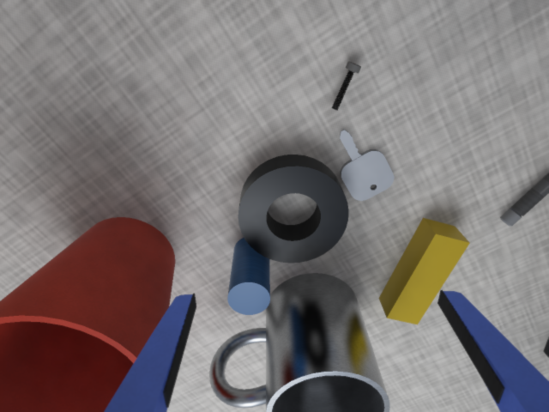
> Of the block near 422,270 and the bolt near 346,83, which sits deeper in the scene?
The block.
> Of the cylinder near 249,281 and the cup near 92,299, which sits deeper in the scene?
The cylinder.
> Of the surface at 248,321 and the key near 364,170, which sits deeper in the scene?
The surface at 248,321.
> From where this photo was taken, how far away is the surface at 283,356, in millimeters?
206 mm.
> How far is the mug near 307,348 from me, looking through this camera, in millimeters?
201 mm.
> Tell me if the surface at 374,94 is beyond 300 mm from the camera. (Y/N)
N.
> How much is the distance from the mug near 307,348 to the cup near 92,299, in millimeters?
113 mm.
